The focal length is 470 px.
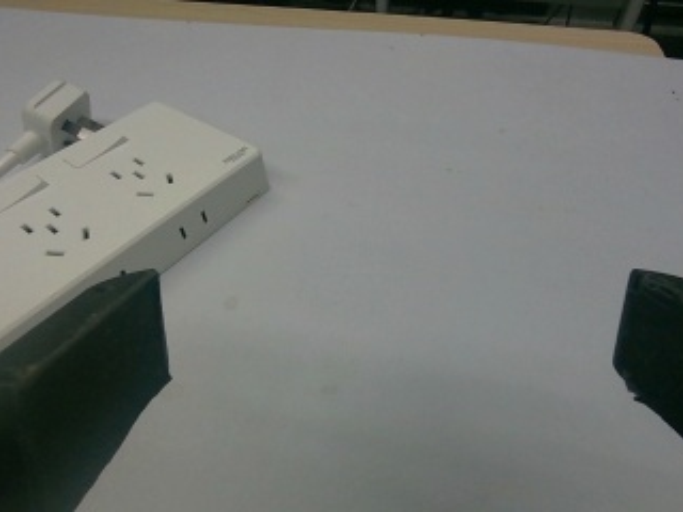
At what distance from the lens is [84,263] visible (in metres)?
0.18

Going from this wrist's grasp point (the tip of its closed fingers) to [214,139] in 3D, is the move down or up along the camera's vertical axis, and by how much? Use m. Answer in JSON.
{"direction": "up", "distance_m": 0.065}

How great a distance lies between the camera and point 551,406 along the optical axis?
162 mm

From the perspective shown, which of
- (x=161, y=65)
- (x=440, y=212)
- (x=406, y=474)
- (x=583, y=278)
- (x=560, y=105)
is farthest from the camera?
(x=161, y=65)

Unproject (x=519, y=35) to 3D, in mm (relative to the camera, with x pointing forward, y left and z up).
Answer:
(381, -148, 183)

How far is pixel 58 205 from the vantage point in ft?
0.67

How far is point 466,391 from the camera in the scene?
0.17m

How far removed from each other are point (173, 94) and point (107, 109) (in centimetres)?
4.4

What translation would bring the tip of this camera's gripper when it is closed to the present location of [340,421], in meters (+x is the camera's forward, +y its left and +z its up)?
(0.049, 0.010, -0.051)

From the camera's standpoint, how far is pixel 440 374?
171 mm

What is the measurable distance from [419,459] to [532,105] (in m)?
0.24

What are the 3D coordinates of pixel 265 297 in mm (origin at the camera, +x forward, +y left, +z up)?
(198, 32, -18)

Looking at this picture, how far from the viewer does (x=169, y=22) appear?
40.6cm

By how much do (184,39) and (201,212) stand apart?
0.24 metres

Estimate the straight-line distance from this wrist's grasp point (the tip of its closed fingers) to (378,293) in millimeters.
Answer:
86

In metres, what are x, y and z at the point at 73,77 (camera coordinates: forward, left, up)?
(0.342, 0.198, 0.132)

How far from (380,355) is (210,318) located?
72 millimetres

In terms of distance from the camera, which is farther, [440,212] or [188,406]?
[440,212]

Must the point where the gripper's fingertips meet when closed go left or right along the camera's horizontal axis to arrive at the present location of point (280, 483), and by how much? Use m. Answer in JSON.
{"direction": "left", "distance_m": 0.029}

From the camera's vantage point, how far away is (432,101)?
0.988 ft

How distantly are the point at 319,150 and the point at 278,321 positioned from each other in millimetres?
118

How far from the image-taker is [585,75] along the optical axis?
0.32 meters

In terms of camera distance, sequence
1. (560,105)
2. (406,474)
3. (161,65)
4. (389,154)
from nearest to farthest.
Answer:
1. (406,474)
2. (389,154)
3. (560,105)
4. (161,65)

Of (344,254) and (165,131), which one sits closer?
(344,254)

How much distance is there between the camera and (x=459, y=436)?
6.15 inches

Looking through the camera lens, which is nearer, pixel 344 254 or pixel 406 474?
pixel 406 474

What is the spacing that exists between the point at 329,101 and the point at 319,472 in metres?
0.23
